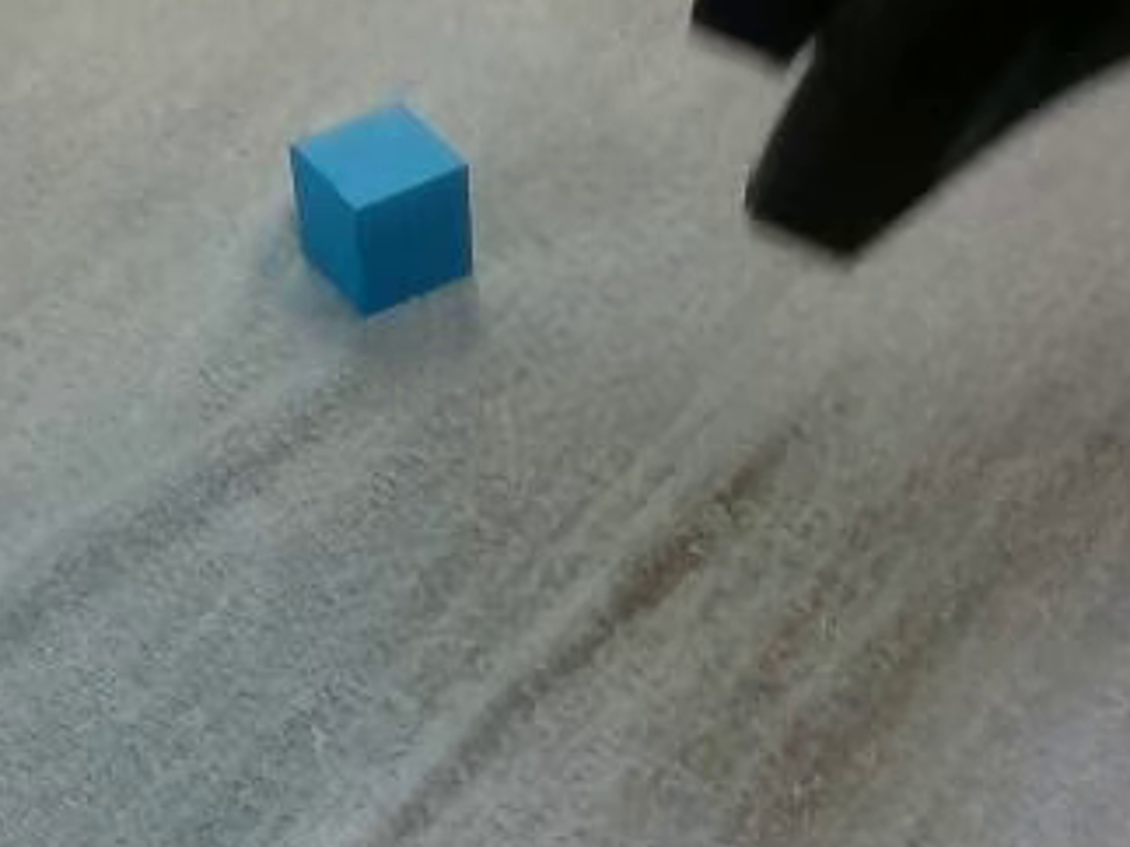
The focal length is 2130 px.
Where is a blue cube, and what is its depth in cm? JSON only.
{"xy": [383, 190], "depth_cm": 61.8}
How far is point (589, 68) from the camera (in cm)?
71.9
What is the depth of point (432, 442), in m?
0.610
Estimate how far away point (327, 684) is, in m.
0.555
